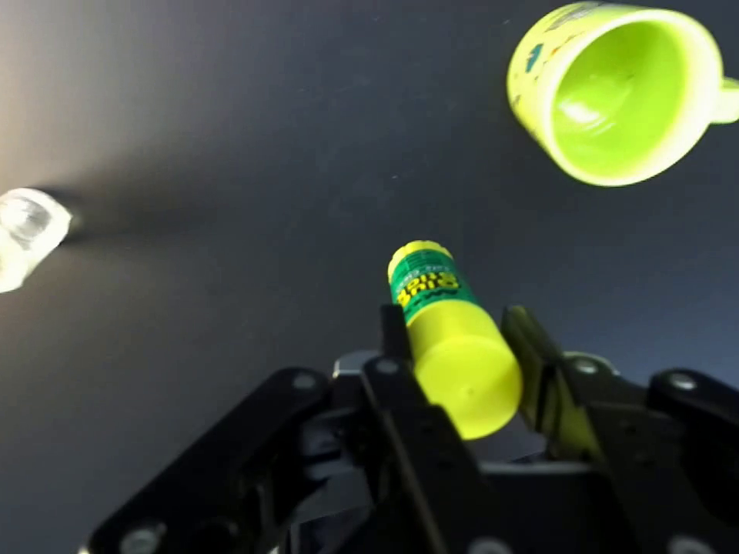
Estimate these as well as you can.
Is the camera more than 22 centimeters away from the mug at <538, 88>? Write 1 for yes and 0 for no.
1
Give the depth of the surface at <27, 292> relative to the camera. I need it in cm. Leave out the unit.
45.4
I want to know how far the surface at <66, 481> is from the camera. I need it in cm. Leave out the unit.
56.1
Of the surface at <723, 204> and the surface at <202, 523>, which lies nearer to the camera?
surface at <202, 523>
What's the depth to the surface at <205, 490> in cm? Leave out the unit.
8.8
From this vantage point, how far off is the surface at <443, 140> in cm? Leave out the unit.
39.9
